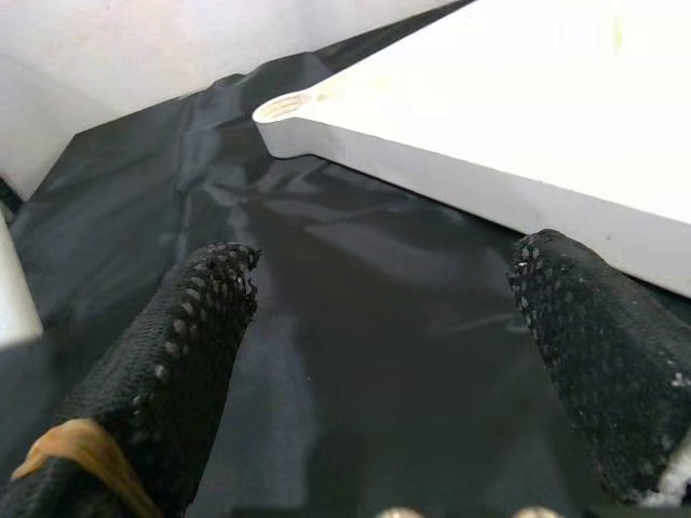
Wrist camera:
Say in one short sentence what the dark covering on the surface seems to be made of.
It seems to be made of thin fabric or plastic sheeting.

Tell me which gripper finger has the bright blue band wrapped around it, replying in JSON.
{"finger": "left", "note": "the band is tan or orange-brown, not bright blue"}

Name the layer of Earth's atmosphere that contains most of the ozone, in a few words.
the stratosphere

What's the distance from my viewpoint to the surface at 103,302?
275 millimetres

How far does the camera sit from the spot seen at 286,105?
374 millimetres

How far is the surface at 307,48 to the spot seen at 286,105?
296 millimetres

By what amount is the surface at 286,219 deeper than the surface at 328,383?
107 millimetres

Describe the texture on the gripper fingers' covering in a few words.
small raised dots or bumps

